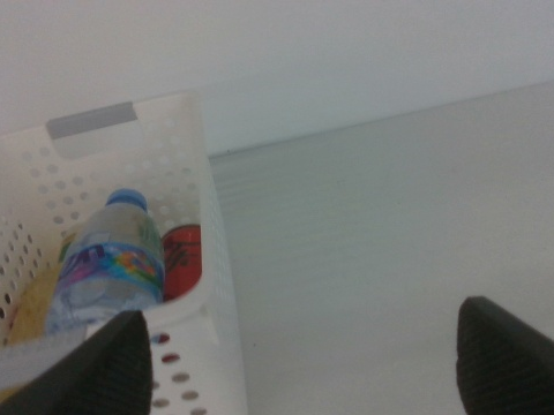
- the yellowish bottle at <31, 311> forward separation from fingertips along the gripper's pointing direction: 258 millimeters
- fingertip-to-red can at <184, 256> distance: 307 millimeters
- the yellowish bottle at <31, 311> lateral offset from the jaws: Left 208 millimeters
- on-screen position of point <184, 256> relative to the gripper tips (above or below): Above
